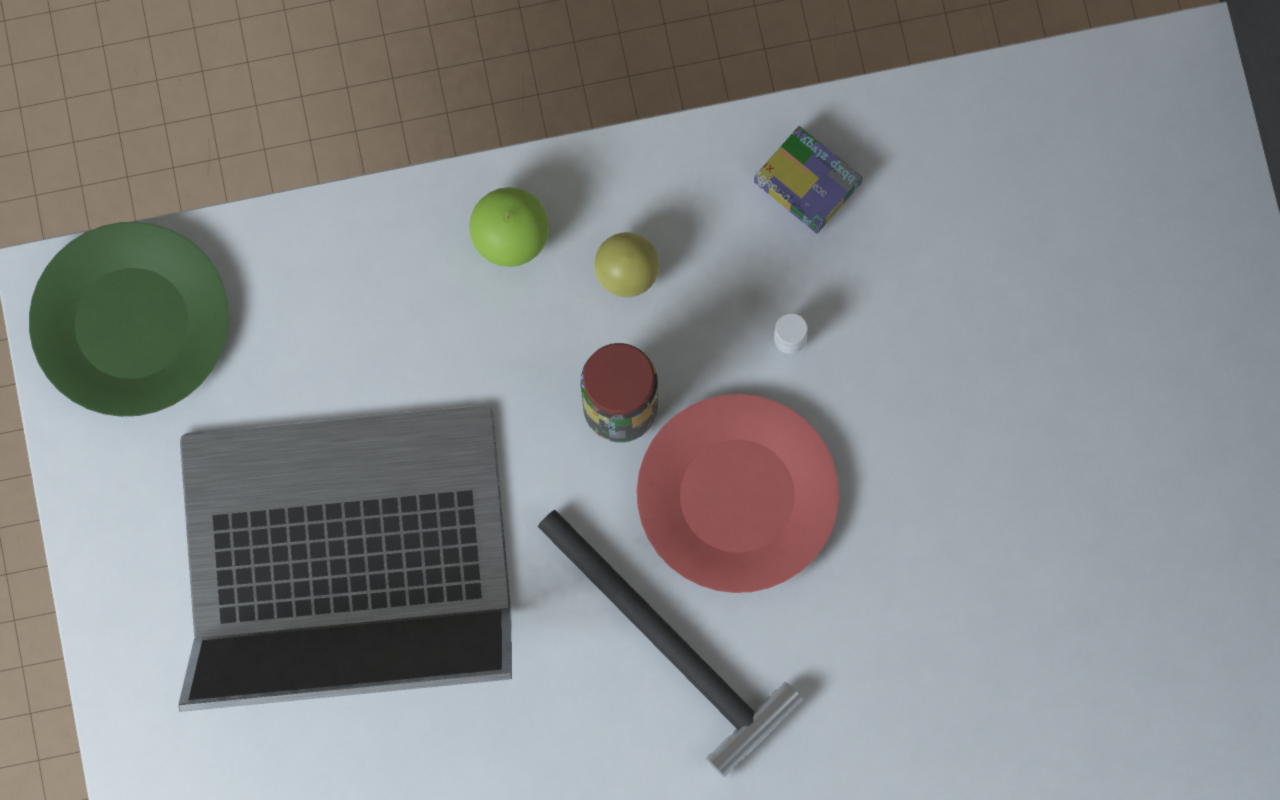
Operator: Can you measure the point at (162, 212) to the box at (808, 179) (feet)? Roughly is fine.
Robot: Approx. 3 feet.
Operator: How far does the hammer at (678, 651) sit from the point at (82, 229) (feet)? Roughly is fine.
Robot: Approx. 4 feet.
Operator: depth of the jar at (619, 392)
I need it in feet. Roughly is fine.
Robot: Approx. 12 feet.
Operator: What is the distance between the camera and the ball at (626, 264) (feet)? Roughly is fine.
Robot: Approx. 12 feet.
